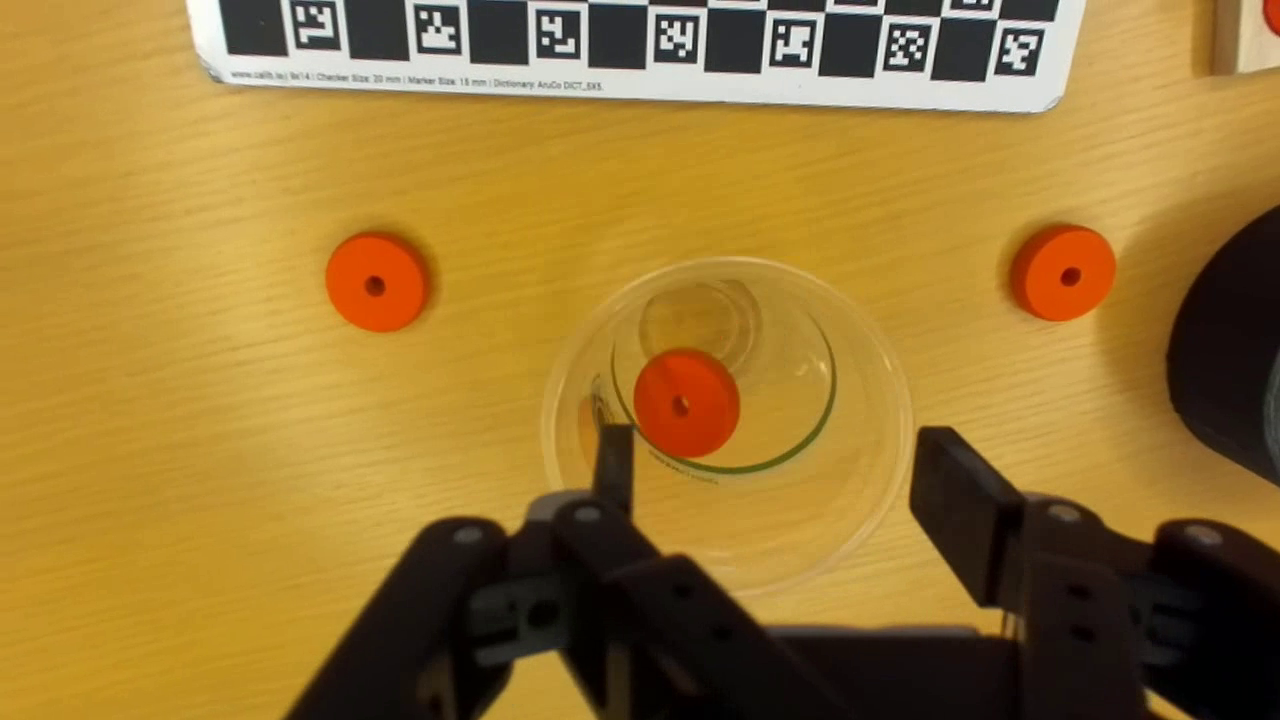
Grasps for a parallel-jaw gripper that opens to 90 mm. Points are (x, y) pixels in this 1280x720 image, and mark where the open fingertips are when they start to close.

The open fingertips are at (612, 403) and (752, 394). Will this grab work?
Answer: Yes

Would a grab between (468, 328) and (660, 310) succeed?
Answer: No

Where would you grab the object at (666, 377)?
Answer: [[608, 398], [755, 363]]

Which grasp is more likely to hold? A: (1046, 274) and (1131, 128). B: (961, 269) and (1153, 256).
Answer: B

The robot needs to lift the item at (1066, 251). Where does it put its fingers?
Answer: [[1019, 339], [1095, 199]]

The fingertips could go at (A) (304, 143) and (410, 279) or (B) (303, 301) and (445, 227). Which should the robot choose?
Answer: B

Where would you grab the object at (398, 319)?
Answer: [[327, 216], [434, 339]]

